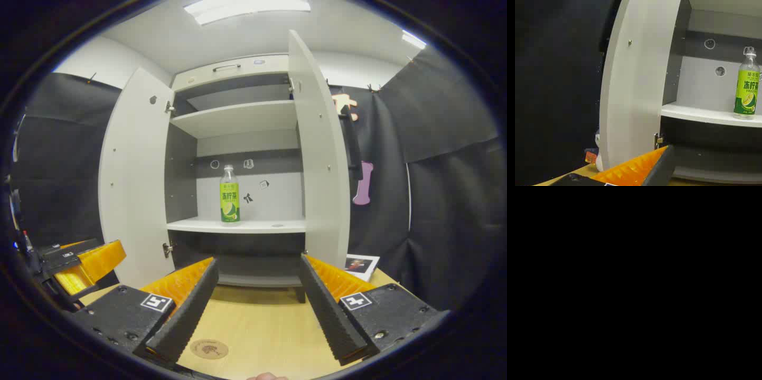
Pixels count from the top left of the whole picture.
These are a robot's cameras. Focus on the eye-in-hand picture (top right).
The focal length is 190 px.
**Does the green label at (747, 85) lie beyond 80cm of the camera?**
No.

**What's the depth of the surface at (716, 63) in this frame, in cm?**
Estimated at 65.7cm.

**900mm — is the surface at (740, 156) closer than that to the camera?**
Yes.

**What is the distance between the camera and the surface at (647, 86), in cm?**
37.7cm, roughly.

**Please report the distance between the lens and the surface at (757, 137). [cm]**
I'd estimate 59.8cm.

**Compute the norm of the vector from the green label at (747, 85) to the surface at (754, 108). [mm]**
roughly 75mm

